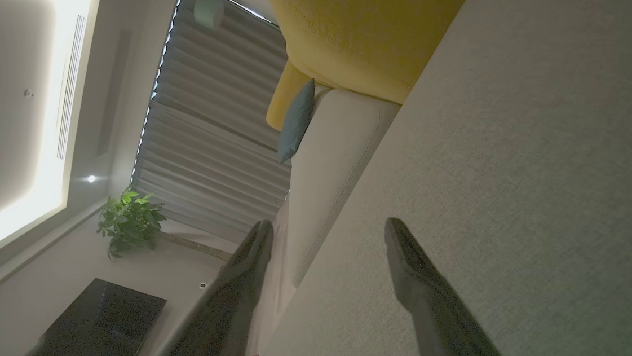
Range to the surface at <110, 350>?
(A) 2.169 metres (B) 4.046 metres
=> (A) 2.169 metres
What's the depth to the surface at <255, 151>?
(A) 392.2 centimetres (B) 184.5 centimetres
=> (A) 392.2 centimetres
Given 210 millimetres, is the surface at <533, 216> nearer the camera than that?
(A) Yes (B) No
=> (A) Yes
